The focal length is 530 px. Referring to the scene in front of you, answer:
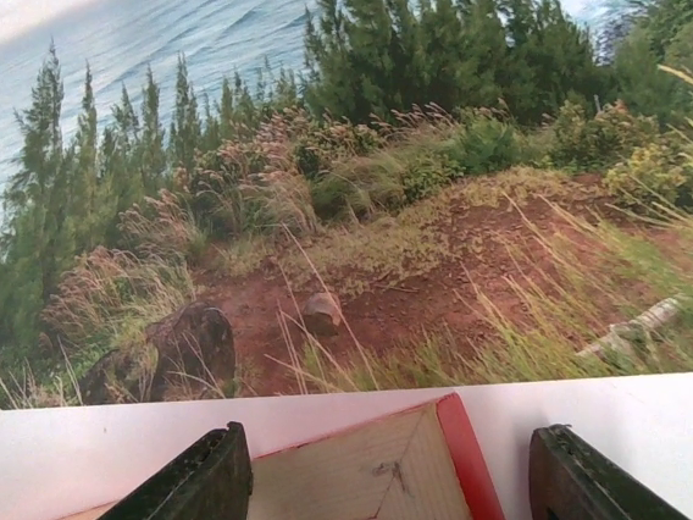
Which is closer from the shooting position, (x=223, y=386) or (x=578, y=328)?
(x=578, y=328)

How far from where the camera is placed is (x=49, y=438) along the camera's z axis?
0.152 meters

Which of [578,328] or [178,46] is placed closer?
[578,328]

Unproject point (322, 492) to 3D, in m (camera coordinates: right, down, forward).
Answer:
(-0.005, 0.050, 0.112)

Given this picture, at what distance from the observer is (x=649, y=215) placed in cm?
9.2

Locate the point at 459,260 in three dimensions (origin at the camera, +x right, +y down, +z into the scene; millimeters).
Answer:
(23, 0, 107)

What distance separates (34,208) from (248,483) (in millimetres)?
121

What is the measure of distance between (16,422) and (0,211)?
0.068m

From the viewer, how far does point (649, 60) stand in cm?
9.6

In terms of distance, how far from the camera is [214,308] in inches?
5.25

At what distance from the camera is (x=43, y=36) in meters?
0.182

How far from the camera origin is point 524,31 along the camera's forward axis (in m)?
0.108

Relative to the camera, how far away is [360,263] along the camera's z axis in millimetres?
117

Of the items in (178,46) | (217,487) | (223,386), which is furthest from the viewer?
(178,46)

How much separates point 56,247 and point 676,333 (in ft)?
0.537

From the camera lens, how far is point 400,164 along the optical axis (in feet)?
0.380

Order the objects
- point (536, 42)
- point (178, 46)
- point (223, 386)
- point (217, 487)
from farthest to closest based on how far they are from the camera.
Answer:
1. point (178, 46)
2. point (223, 386)
3. point (536, 42)
4. point (217, 487)

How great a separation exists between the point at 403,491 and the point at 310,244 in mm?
57

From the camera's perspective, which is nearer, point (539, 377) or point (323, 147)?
point (539, 377)

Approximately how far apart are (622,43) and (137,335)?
0.436 ft

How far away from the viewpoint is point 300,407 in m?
0.118

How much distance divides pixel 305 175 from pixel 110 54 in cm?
8.5

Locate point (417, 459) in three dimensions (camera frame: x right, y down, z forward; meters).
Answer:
(0.014, 0.040, 0.104)
